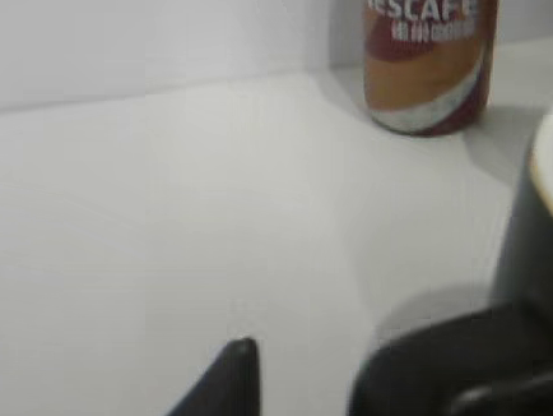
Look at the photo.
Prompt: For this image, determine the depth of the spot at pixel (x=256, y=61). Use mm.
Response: Estimated at 342 mm.

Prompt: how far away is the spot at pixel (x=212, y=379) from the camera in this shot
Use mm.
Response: Close to 99 mm.

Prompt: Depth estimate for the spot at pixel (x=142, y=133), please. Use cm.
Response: Estimated at 30.5 cm.

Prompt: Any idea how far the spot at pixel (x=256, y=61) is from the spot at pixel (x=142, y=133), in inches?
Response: 3.1 in

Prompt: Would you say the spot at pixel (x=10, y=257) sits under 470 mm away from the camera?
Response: yes

